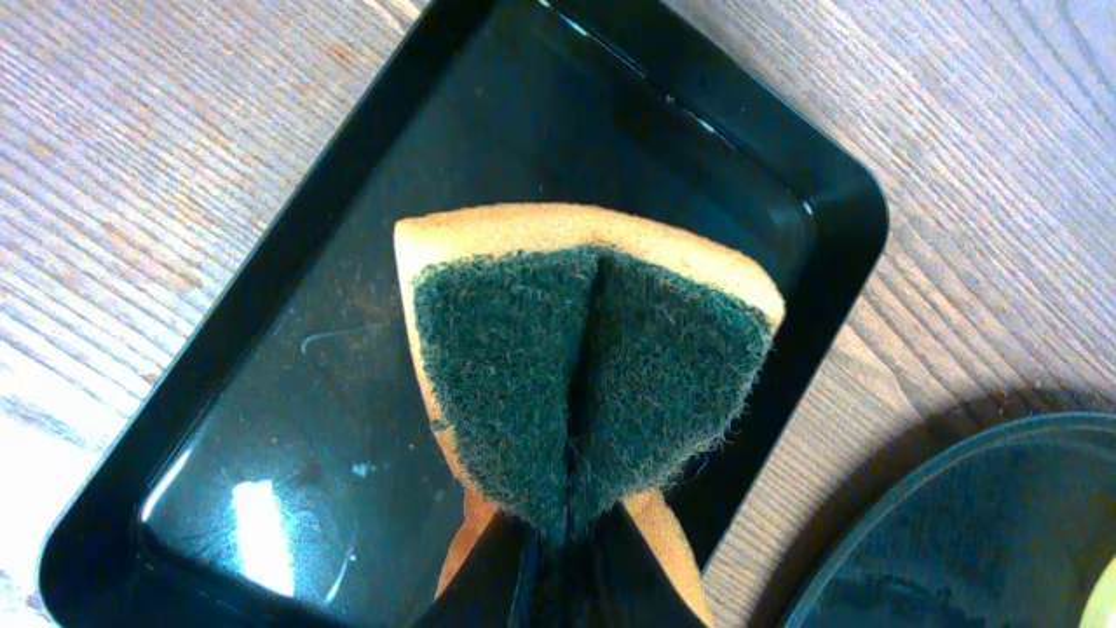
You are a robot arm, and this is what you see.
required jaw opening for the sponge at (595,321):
5 centimetres
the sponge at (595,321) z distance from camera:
8 centimetres
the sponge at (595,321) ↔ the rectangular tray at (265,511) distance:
19 centimetres
